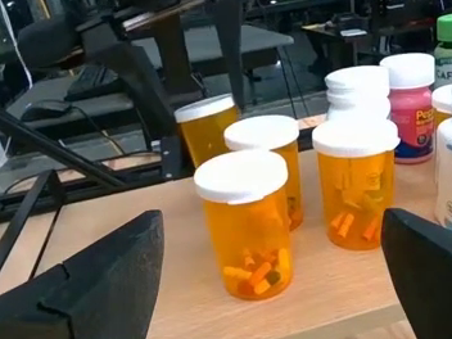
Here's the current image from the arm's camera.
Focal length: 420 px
(1) What's the z-distance of the orange bottle at pixel (244, 225) from the camera? Give it in cm. Number only.
Solution: 19.3
(2) camera to the spot at pixel (445, 52) distance pls
Give it in cm. Number only.
Solution: 33.0
(3) In terms of distance to the camera, which is greater: the spot at pixel (307, 223) or the spot at pixel (10, 12)?
Solution: spot at pixel (10, 12)
(4) Estimate the camera's range to the spot at pixel (134, 4). Give it in cm. Number only.
Solution: 26.2
(5) Would you say the spot at pixel (433, 310) is behind the spot at pixel (219, 125), depth-wise, from the camera's view?
Solution: no
